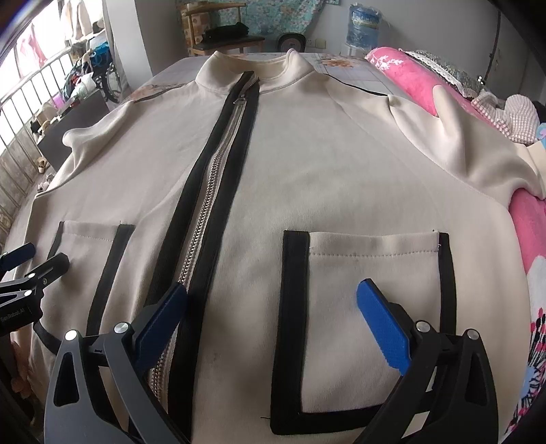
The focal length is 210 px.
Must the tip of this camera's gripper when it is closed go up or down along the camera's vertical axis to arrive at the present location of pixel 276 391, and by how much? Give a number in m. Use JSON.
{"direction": "down", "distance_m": 0.046}

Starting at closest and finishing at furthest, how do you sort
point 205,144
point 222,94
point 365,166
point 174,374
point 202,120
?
point 174,374 < point 365,166 < point 205,144 < point 202,120 < point 222,94

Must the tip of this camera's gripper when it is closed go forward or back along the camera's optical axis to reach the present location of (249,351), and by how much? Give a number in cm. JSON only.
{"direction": "back", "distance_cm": 3.5}

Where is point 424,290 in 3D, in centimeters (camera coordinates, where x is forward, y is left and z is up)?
(10.4, -10.0, -4.1)

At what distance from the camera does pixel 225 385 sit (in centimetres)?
8.3

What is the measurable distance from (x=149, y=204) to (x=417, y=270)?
198mm

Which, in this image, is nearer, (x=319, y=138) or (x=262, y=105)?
(x=319, y=138)

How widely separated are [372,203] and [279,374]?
0.125 meters

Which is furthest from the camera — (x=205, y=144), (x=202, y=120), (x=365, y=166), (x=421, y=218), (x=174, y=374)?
(x=202, y=120)

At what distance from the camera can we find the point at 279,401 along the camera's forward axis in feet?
0.255

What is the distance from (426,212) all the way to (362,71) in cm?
38.5

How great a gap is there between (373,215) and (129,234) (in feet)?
0.585

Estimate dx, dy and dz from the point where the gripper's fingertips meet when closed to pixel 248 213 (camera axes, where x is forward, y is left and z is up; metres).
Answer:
(0.008, 0.015, 0.044)

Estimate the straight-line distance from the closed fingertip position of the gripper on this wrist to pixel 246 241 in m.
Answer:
0.031

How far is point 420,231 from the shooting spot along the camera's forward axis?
0.124 meters

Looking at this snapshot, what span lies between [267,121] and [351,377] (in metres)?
0.220

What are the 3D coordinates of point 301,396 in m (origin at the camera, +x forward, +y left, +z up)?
(0.078, -0.015, -0.084)

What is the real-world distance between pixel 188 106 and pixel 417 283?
0.310 meters

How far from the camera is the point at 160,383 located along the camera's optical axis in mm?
79

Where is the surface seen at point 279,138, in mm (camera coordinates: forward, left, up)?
(177, -8, 78)

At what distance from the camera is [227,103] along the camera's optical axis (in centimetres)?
21.8

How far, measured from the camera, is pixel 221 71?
0.800ft

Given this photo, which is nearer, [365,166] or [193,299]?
[193,299]

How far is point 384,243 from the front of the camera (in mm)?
124

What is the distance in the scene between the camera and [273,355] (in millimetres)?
94

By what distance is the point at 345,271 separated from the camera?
117mm
